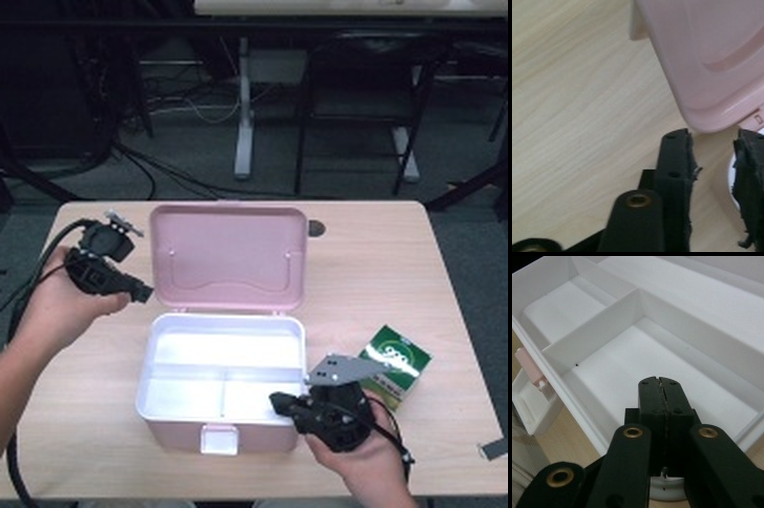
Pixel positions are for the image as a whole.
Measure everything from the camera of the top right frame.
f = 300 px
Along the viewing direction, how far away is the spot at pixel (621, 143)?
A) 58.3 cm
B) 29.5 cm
B) 29.5 cm
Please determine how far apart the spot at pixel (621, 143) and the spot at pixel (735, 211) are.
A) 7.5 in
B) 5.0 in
B) 5.0 in
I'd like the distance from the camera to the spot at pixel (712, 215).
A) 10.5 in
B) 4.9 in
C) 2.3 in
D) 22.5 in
A) 10.5 in
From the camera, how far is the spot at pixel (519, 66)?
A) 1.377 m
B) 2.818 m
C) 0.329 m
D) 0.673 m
C) 0.329 m
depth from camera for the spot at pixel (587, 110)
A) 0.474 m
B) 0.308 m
B) 0.308 m
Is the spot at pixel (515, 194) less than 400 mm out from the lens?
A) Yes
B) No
A) Yes
